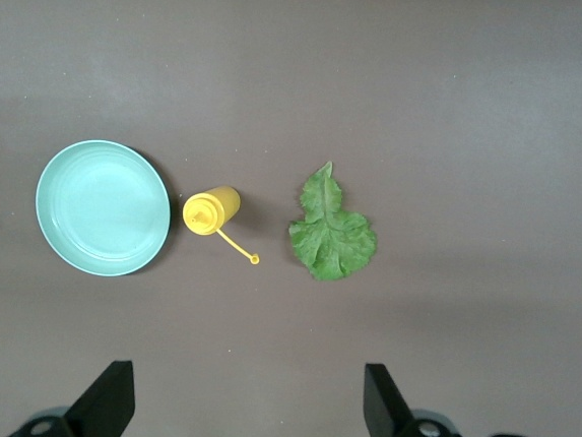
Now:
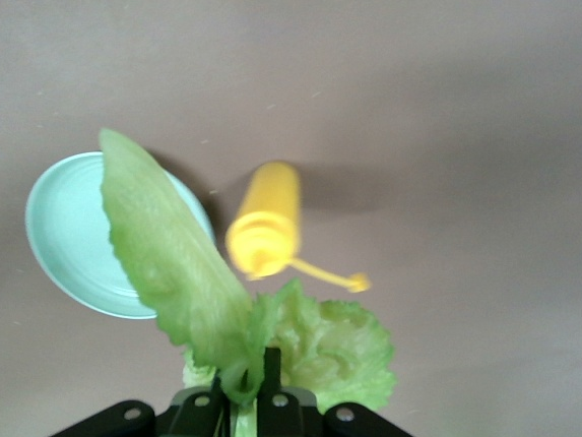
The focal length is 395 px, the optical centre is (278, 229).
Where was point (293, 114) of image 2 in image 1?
[248, 159]
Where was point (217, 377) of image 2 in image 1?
on the gripper
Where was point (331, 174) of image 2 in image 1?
[262, 206]
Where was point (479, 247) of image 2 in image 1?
[350, 287]
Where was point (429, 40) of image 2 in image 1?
[339, 140]
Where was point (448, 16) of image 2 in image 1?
[353, 131]
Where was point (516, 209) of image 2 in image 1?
[377, 265]
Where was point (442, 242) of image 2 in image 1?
[326, 276]
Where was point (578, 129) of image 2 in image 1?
[420, 221]
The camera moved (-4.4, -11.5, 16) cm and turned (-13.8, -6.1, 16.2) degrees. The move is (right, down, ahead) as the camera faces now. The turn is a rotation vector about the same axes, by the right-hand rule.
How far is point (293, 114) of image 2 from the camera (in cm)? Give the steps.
Match in image 1: (248, 159)
Lens distortion: small
Without the rotation = (248, 159) rotated by (13.8, 6.1, -16.2) degrees = (255, 63)
Shift in y = 63 - 114 = -51 px
Pixels from centre = 63 - 229 = -166 px
Depth = (focal length · move down - pixels from centre · move ahead) / shift = (395 · (-11.5) - (-166) · 16) / (-51) = (-4542.5 - (-2656)) / (-51) = -1886.5 / (-51) = 37.0 cm
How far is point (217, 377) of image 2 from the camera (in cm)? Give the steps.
Match in image 1: it moves with the camera, so can't triangulate
Depth ≈ 13.4 cm
